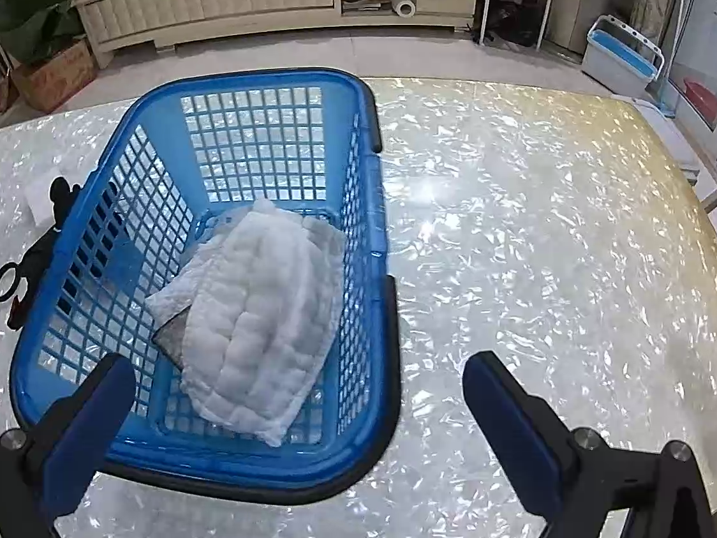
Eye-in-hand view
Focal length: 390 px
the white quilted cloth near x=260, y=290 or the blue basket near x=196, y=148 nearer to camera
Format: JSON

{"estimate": "white quilted cloth"}

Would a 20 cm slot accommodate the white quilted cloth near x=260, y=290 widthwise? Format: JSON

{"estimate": true}

